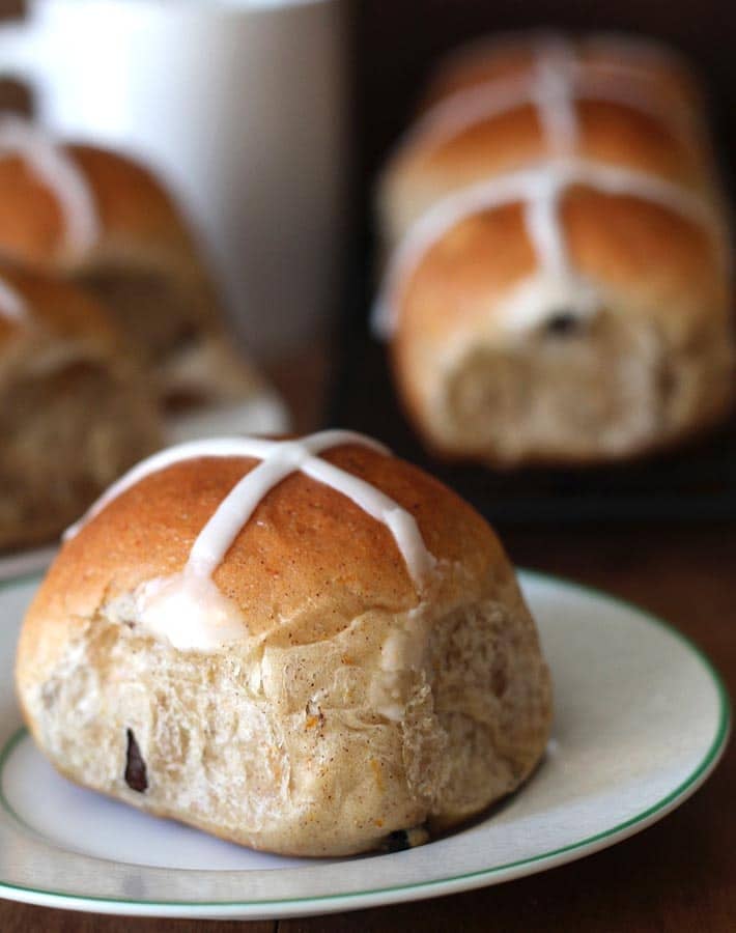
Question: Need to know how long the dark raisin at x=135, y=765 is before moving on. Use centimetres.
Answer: 1.0 cm

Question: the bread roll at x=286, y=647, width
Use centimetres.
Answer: 8.1 cm

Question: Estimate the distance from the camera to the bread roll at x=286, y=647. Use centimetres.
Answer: 33.9 cm

